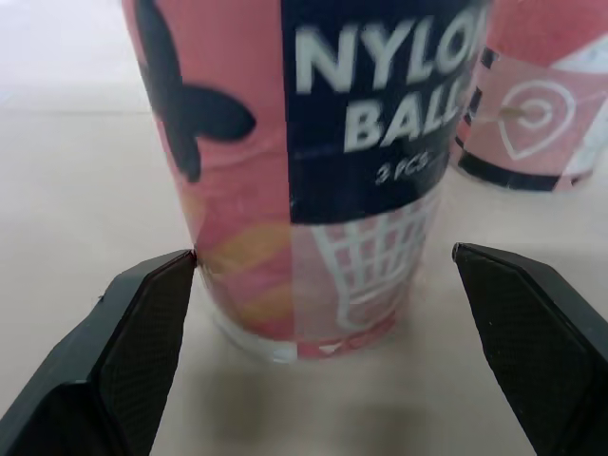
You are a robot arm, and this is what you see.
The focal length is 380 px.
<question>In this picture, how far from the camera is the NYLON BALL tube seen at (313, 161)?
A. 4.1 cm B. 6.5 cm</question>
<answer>B. 6.5 cm</answer>
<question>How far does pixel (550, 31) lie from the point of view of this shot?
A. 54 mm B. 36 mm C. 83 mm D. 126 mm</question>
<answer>D. 126 mm</answer>
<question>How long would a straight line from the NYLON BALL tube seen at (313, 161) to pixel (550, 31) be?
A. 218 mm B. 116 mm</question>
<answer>B. 116 mm</answer>
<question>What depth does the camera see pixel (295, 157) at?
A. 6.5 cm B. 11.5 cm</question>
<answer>A. 6.5 cm</answer>
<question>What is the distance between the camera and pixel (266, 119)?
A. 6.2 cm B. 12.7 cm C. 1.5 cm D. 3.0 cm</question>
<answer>A. 6.2 cm</answer>
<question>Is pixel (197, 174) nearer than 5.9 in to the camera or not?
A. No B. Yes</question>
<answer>B. Yes</answer>
